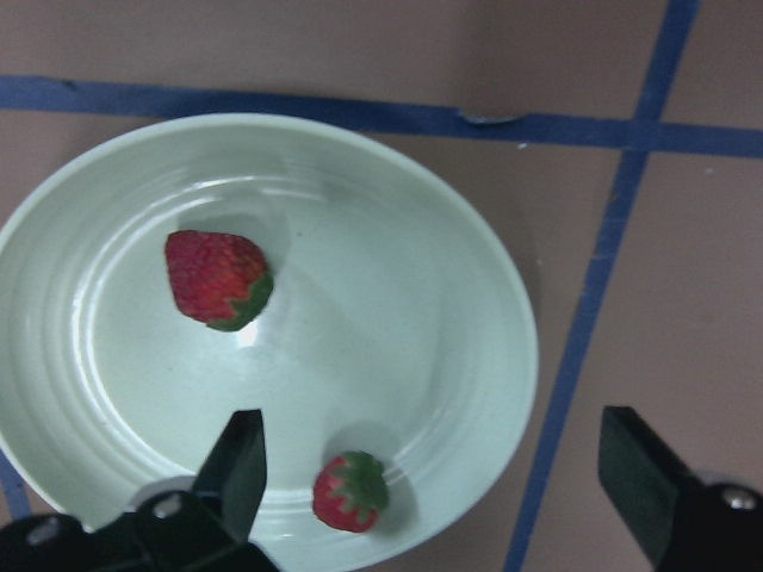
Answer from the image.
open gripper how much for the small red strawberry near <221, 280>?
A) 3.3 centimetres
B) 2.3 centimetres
A
